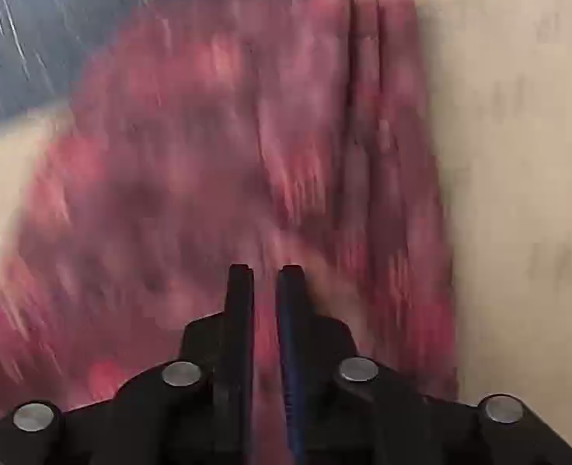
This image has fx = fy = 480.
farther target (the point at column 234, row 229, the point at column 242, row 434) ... The point at column 234, row 229.
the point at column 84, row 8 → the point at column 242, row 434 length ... 39.4 cm.
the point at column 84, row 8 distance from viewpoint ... 35.4 cm.
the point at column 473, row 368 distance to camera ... 12.7 cm.
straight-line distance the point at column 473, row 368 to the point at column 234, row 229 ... 8.8 cm.
